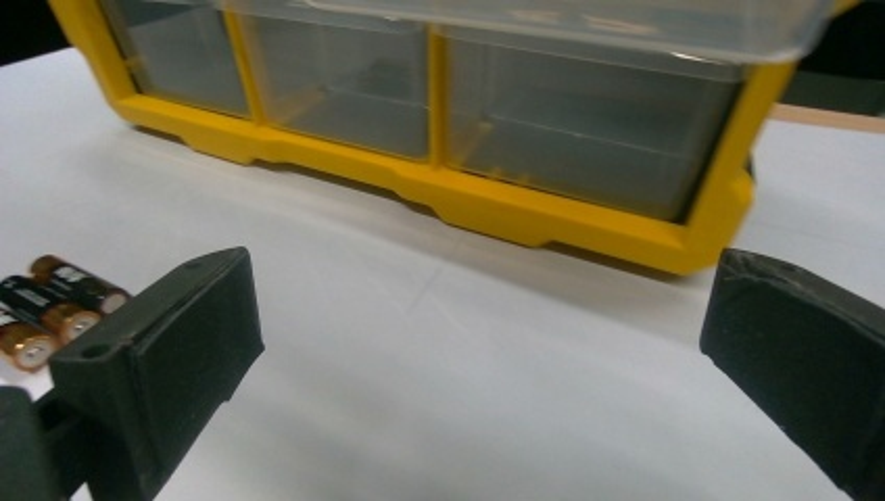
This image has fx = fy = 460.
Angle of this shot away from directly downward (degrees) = 49
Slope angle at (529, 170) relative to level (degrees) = 86
